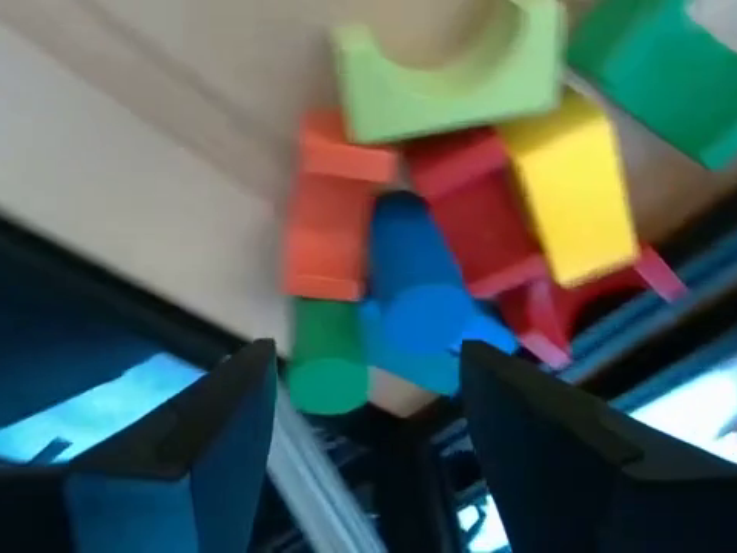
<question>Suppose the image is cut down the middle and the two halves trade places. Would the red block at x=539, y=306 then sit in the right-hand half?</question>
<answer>No.</answer>
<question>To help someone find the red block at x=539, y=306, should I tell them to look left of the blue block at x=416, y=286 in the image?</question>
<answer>No.</answer>
